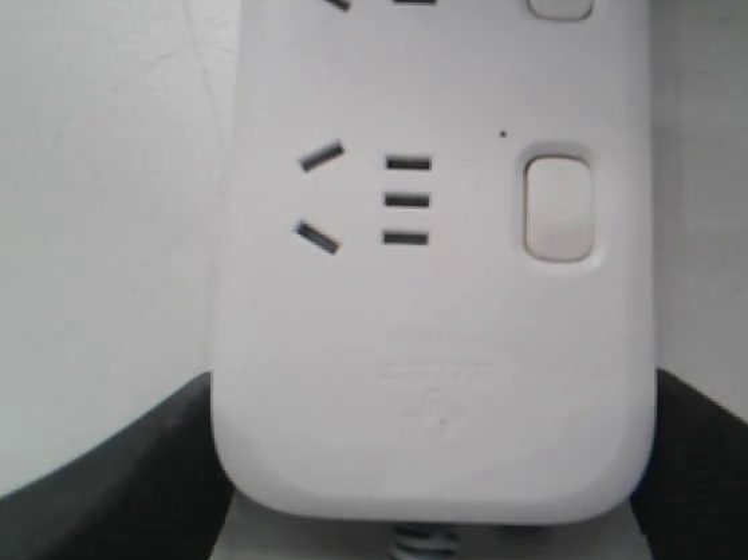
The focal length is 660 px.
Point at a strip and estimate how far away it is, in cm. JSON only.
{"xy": [436, 312], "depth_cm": 10.1}
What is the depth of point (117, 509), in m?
0.08
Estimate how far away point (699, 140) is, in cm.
14.1
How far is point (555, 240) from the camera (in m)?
0.10
